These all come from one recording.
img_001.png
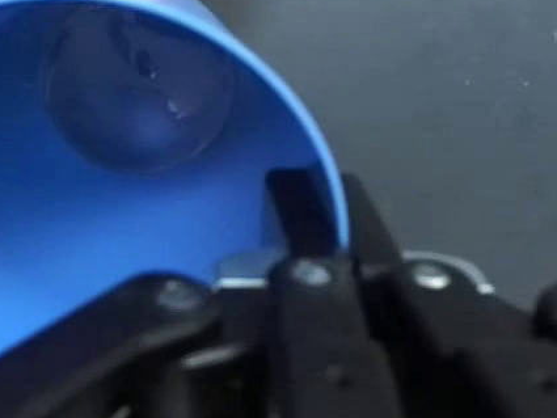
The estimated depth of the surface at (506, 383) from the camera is 4.1 inches.
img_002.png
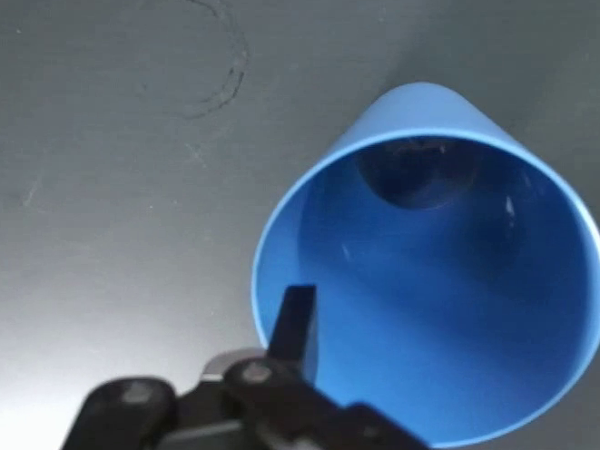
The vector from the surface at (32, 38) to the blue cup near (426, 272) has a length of 8.0 inches.
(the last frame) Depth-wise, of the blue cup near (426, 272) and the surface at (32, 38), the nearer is the blue cup near (426, 272).
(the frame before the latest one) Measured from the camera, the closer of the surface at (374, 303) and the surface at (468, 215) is the surface at (374, 303).
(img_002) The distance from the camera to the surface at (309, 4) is 11.3 inches.
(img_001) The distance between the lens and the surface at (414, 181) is 21.5 inches.
